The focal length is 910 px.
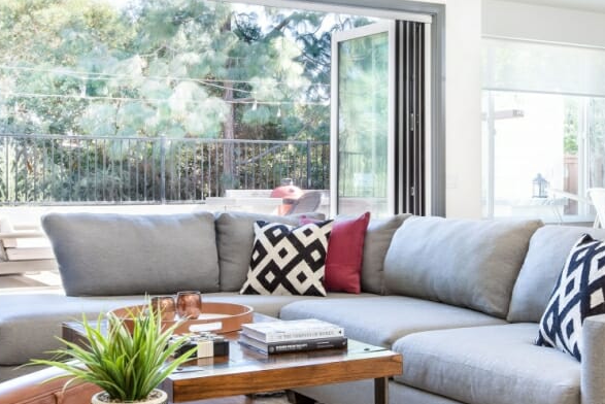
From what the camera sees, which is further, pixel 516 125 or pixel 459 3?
pixel 516 125

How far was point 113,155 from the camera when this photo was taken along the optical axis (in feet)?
33.9

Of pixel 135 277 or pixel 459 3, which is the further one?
pixel 459 3

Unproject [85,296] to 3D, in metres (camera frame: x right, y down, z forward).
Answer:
(-1.01, 0.44, 4.32)

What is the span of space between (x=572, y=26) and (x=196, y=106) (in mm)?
4932

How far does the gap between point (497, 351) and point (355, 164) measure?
434 centimetres

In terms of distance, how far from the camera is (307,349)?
8.74 ft

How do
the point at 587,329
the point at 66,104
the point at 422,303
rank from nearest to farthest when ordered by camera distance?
the point at 587,329 → the point at 422,303 → the point at 66,104

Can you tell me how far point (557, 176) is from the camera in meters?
8.15

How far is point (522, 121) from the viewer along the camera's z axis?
7929 millimetres

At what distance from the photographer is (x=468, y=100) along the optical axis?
6480 mm

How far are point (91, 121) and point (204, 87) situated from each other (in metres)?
1.44

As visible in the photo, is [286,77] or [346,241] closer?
[346,241]

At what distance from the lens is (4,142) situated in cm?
976

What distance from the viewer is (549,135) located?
806cm

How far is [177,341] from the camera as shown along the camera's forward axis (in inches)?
73.1

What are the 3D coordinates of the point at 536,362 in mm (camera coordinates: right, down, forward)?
(705, 483, 2698)

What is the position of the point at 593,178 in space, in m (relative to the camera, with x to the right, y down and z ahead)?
(2.71, -0.22, 8.29)

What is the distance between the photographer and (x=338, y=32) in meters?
7.45

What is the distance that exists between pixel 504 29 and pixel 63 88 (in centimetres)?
541

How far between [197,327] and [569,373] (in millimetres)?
1173

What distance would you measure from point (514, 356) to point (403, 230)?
174 cm

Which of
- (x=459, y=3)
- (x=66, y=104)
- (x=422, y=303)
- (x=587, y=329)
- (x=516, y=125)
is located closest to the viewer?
(x=587, y=329)
